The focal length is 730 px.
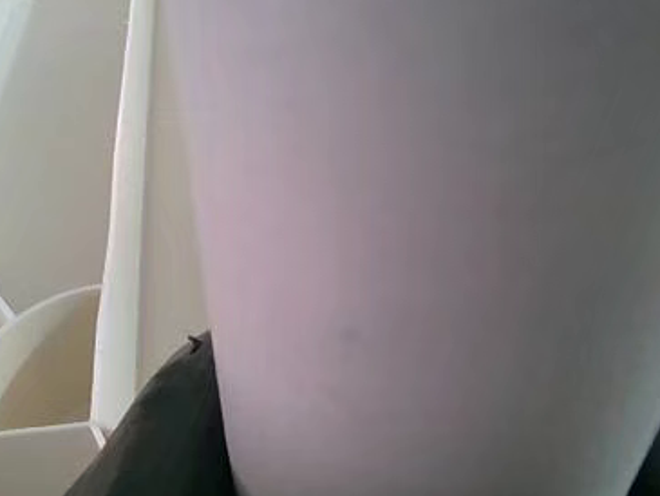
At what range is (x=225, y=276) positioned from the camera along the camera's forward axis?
0.184 feet

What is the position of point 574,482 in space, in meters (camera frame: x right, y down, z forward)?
(0.019, 0.018, 0.055)

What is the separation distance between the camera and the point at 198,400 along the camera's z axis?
0.07 metres

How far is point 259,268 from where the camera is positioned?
0.05m

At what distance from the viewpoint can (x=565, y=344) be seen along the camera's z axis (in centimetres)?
5.0

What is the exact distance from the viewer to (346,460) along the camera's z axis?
0.05 m

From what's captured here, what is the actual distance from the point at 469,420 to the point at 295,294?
0.01m

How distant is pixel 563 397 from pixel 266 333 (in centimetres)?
2.2

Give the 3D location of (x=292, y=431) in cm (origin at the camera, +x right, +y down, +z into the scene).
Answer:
(-0.3, 1.4, 5.5)

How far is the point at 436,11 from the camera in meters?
0.04

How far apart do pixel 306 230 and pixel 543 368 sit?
19 millimetres

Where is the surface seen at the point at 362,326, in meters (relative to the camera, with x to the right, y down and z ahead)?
(0.002, 0.005, 0.050)

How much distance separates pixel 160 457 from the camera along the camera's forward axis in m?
0.06

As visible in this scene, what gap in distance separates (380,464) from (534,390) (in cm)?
1.2

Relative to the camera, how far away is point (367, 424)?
5.2 centimetres

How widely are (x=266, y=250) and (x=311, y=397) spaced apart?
0.037 ft

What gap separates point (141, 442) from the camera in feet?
0.21
